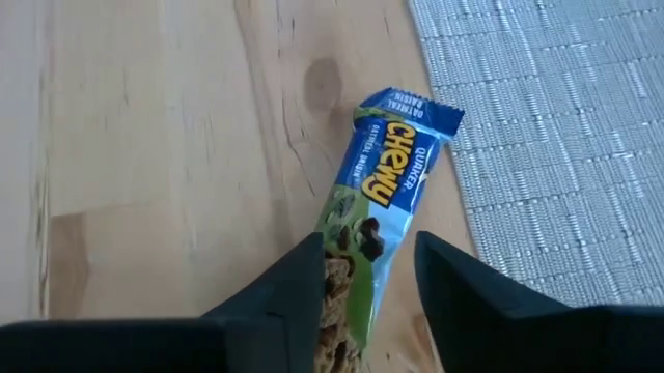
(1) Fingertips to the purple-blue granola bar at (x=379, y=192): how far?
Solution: 18 mm.
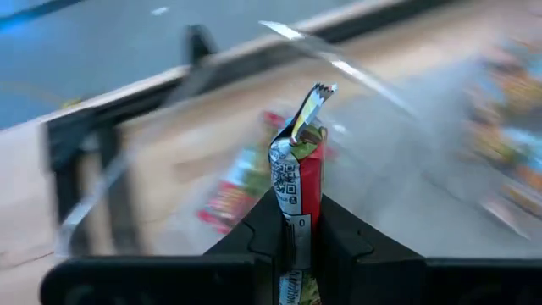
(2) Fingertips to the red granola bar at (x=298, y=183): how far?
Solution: 38 mm.
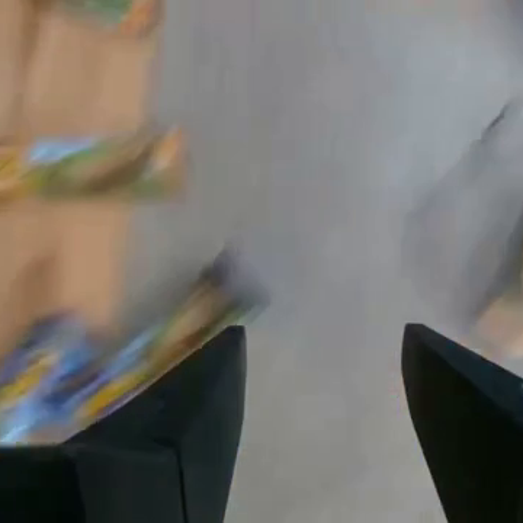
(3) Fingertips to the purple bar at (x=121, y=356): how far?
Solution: 177 mm.
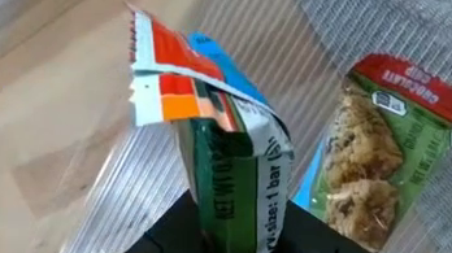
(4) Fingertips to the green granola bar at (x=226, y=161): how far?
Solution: 46 mm.
